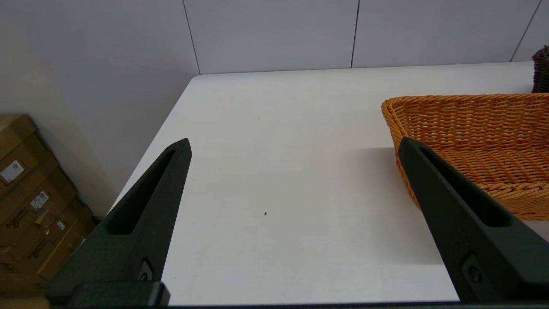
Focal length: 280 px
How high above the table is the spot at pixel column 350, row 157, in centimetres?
around 0.0 cm

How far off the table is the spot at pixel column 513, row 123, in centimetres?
around 5.5 cm

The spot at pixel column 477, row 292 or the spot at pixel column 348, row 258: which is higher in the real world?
the spot at pixel column 477, row 292

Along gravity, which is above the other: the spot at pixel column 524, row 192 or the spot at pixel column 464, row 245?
the spot at pixel column 464, row 245

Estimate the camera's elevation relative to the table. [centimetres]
around 29.1 cm

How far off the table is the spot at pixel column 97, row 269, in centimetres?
around 23.2 cm

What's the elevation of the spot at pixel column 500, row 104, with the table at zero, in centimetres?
around 8.4 cm

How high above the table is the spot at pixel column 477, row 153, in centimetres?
around 1.9 cm

